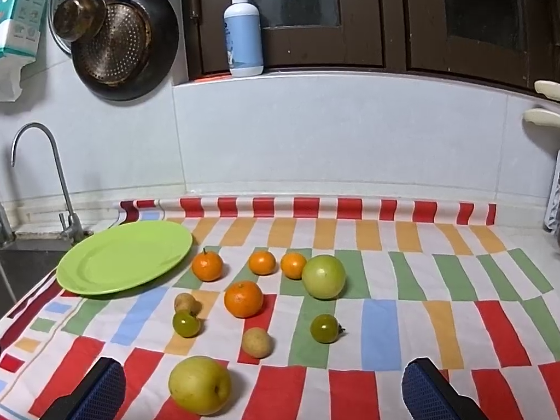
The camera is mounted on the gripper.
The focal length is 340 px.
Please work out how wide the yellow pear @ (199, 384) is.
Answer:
About 5.1 centimetres
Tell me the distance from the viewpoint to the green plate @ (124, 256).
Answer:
About 50.3 centimetres
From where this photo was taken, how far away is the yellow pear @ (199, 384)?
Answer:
About 24.2 centimetres
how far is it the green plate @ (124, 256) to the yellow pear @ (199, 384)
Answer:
About 32.8 centimetres
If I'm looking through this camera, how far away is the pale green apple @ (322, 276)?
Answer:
About 36.4 centimetres
